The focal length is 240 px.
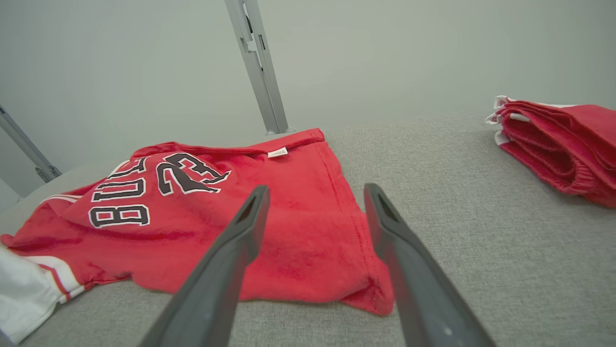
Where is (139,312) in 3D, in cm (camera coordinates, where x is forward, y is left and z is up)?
(18.3, 13.3, -11.1)

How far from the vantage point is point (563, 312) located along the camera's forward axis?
0.432 ft

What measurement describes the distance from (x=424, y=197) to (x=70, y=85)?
105.8cm

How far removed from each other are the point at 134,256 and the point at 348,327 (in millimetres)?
200

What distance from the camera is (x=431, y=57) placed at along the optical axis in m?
0.579

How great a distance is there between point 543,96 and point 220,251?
2.837 ft

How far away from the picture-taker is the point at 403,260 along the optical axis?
72 mm

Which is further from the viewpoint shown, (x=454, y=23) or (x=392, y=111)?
(x=392, y=111)

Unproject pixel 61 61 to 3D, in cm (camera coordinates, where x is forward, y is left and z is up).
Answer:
(68.4, 75.5, 34.1)

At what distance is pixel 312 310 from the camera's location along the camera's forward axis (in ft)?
0.529

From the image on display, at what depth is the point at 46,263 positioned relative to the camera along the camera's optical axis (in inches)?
8.37

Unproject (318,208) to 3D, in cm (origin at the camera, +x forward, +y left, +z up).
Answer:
(22.5, -1.0, -3.4)

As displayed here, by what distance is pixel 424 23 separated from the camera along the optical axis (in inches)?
21.28

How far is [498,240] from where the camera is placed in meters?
0.175

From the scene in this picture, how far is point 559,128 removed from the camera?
19.7 centimetres

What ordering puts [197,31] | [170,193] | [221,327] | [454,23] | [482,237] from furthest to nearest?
[197,31], [454,23], [170,193], [482,237], [221,327]

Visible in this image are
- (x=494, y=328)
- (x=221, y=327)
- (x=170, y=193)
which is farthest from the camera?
(x=170, y=193)

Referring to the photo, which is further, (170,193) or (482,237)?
(170,193)

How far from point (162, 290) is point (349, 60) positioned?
1.999 ft

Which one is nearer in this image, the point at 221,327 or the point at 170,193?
the point at 221,327

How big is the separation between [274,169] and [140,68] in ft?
2.171

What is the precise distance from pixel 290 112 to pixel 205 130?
0.972 feet

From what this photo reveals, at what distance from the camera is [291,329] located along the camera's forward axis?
0.507 feet
